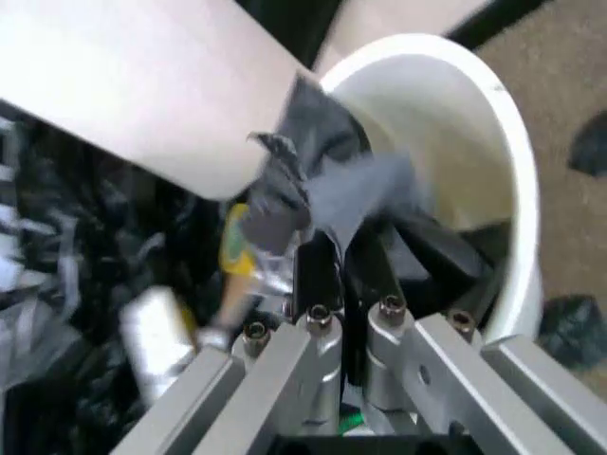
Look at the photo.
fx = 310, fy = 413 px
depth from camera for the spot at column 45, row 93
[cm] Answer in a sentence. Along the camera's viewing axis, the spot at column 45, row 93 is 54.2 cm out.
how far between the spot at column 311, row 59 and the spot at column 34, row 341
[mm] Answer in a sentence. The vector from the spot at column 311, row 59 to the spot at column 34, row 341 has a length of 664 mm.
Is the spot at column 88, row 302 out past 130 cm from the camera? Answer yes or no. no
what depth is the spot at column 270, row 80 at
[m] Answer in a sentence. The estimated depth of the spot at column 270, row 80 from the camera is 0.533 m.
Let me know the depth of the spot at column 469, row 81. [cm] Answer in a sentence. The camera is separated from the spot at column 469, row 81 by 21.4 cm.
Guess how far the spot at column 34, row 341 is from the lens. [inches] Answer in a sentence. Along the camera's viewing axis, the spot at column 34, row 341 is 23.8 in out.
